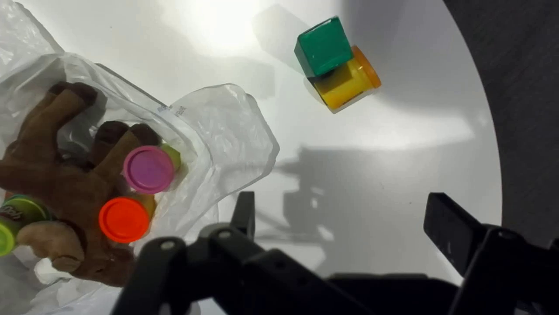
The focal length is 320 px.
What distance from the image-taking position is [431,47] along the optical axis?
1.155ft

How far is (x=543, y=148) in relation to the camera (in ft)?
3.742

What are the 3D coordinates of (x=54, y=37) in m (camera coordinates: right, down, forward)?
(-0.249, -0.135, 0.354)

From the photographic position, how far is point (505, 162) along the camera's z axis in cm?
115.4

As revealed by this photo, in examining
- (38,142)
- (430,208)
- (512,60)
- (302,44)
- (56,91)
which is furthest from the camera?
(512,60)

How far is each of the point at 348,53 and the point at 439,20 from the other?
0.169m

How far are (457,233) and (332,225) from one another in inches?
10.90

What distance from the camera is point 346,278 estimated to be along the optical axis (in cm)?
9.7

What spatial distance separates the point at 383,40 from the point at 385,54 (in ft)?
0.050

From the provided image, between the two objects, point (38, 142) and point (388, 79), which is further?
point (388, 79)

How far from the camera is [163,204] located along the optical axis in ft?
1.182

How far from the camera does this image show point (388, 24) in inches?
13.67

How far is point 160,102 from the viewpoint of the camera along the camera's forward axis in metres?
0.369

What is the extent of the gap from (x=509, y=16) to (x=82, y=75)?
1.228 m

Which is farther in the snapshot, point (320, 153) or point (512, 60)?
point (512, 60)

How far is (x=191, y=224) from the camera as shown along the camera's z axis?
0.379 meters

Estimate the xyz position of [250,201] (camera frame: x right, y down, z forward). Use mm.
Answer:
(-14, 19, 146)

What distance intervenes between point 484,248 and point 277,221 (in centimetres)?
31.2

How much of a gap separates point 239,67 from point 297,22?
7.9cm

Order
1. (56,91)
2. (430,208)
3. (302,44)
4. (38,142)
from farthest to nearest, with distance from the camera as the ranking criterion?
(56,91)
(38,142)
(302,44)
(430,208)

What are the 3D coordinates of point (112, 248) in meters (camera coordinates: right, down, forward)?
(-0.185, 0.097, 0.352)

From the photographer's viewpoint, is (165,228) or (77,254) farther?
(165,228)

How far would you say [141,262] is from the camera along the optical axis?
9.9cm
